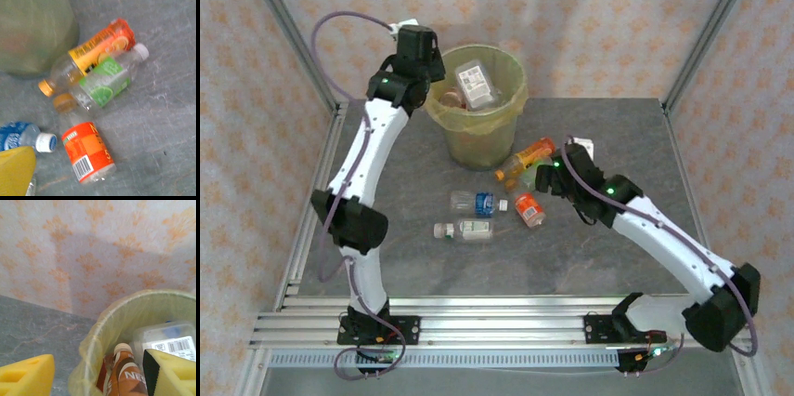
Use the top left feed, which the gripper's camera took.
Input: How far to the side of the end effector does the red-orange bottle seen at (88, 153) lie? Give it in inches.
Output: Left by 1.7 inches.
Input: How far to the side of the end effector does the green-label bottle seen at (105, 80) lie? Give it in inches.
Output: Left by 0.8 inches.
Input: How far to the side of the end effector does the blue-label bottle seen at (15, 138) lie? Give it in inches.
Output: Left by 6.4 inches.
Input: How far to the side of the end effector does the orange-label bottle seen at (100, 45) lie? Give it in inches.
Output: Left by 1.2 inches.
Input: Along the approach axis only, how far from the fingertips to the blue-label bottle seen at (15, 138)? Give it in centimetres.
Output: Around 13.6 centimetres.
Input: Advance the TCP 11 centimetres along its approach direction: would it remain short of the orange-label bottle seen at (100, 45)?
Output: Yes.
